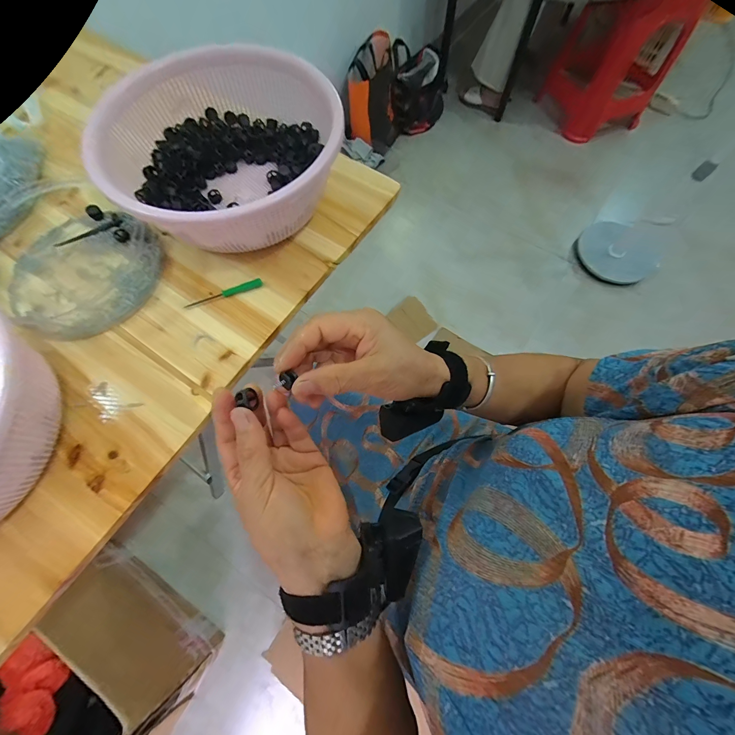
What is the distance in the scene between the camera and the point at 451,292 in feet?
4.903

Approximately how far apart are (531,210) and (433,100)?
711 millimetres

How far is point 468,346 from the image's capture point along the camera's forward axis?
122.3cm

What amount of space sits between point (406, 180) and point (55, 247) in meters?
1.391

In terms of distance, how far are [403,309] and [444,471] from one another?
102.0 centimetres

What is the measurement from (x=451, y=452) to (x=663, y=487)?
9.12 inches

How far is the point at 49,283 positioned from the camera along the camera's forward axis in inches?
16.10

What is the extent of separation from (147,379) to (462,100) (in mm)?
2001

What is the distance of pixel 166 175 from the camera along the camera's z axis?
16.76 inches

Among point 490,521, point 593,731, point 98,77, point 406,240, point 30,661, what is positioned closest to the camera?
point 593,731

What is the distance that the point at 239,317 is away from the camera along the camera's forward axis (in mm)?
392

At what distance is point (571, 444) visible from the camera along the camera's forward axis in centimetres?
22.8

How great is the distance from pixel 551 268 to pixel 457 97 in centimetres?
99.8

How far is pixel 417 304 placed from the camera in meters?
1.288

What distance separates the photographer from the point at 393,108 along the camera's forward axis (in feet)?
5.159

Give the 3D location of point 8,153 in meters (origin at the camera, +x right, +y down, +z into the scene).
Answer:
(-0.503, -0.300, 0.451)

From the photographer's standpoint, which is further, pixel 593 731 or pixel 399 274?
pixel 399 274

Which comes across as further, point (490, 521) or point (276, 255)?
point (276, 255)

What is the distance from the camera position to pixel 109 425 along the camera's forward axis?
0.350 m

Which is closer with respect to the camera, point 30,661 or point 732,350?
point 732,350

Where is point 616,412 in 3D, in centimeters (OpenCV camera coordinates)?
(19.0, 3.4, 24.6)

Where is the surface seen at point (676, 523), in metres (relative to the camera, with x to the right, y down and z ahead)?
(0.146, 0.074, 0.153)

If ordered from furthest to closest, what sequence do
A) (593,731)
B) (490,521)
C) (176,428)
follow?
(176,428) > (490,521) > (593,731)
